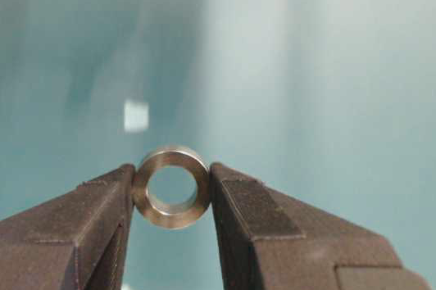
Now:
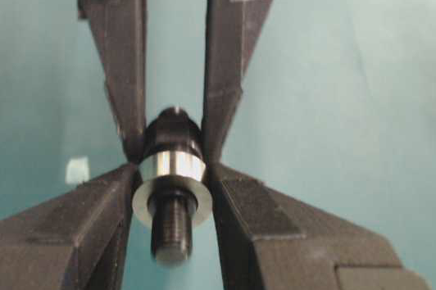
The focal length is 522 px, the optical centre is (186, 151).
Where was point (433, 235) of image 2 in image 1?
out of view
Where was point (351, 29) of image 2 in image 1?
out of view
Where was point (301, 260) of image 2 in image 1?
on the gripper
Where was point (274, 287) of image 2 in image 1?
on the gripper
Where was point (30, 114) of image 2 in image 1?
out of view
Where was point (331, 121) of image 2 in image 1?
out of view
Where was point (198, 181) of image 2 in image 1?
moved
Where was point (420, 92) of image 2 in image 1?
out of view
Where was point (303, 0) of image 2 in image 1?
out of view
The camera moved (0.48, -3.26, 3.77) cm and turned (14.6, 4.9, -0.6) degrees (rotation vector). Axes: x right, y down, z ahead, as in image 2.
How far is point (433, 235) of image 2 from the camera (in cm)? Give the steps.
In image 1: out of view, so can't triangulate
Estimated depth ≈ 25.6 cm
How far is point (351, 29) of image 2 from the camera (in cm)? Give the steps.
In image 1: out of view, so can't triangulate
Estimated depth ≈ 33.4 cm
